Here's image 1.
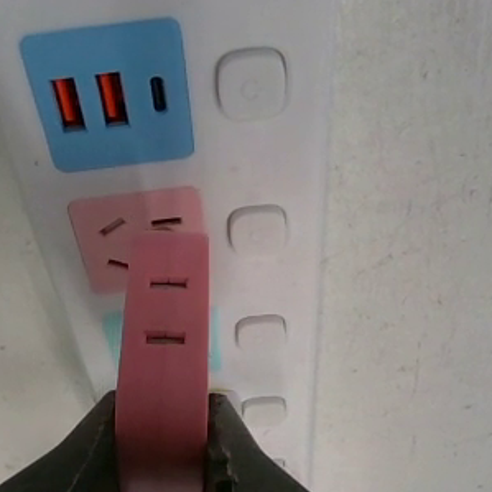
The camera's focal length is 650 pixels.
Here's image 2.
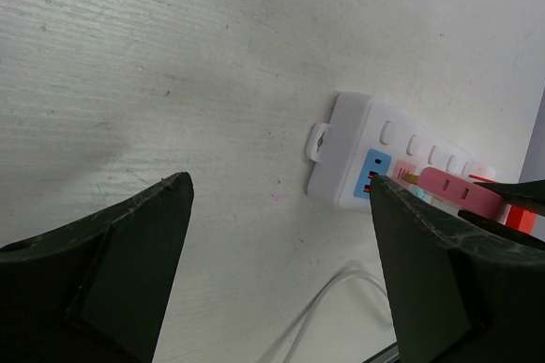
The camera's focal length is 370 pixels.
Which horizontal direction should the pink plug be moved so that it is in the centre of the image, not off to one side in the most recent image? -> left
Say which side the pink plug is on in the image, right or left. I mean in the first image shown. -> left
